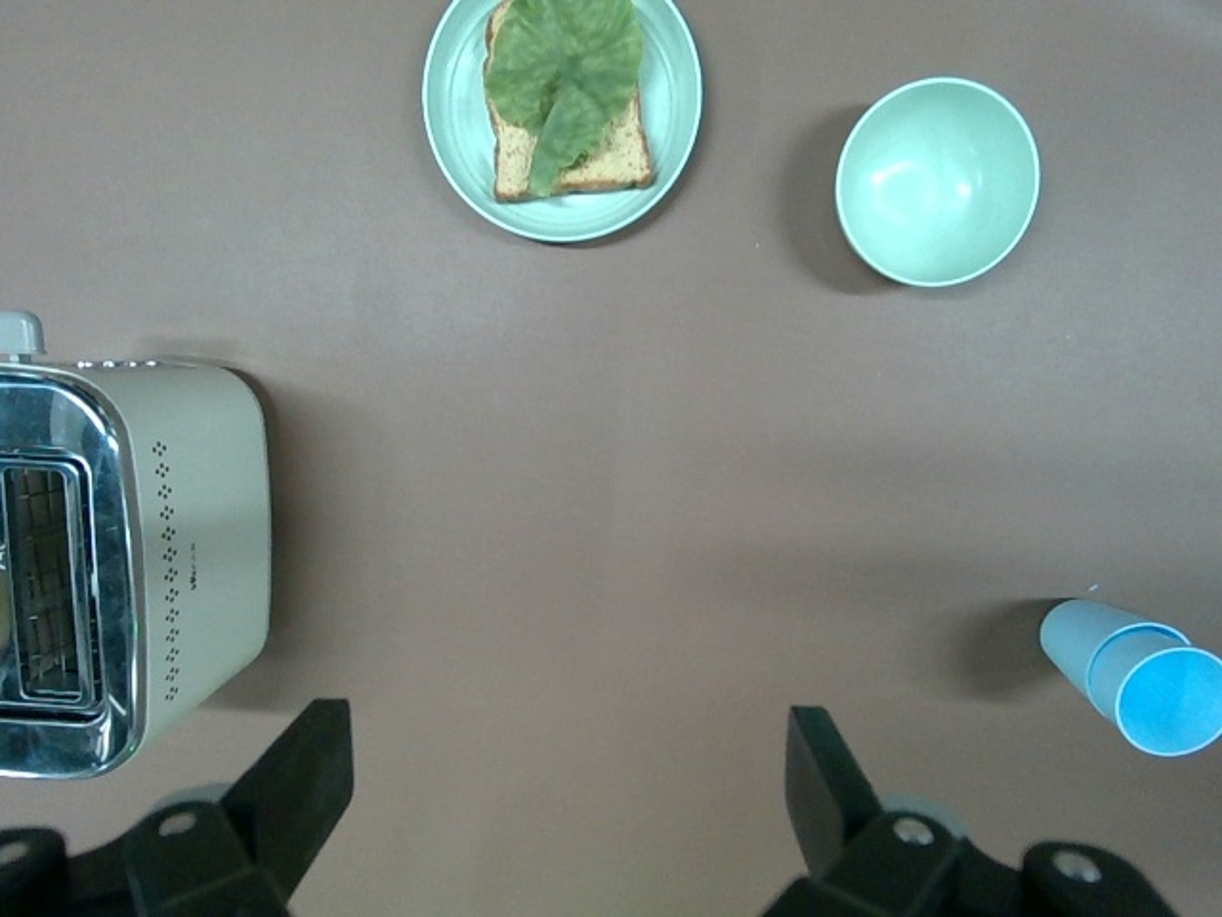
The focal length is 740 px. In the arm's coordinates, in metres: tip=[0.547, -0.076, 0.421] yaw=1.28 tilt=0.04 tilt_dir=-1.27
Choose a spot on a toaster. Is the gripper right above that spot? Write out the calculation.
Toaster: at (134, 459)
Going straight down, the gripper lands at: (623, 485)
Offset right in the picture ≈ -0.277 m
Offset up in the picture ≈ 0.044 m
Picture right, in the arm's axes = (cos(yaw), sin(yaw)) = (cos(1.28), sin(1.28)) = (0.287, 0.958)
Picture up, in the arm's axes = (-sin(yaw), cos(yaw)) = (-0.958, 0.287)
Move = offset right × picture right + offset up × picture up = -0.277 × (0.287, 0.958) + 0.044 × (-0.958, 0.287) = (-0.122, -0.253) m
Target = tip + move = (0.547, -0.076) + (-0.122, -0.253) = (0.425, -0.329) m
Length of the move = √((-0.122)² + (-0.253)²) = 0.281 m
Lined up (within 0.02 m)? 0.281 ≥ 0.02, so no
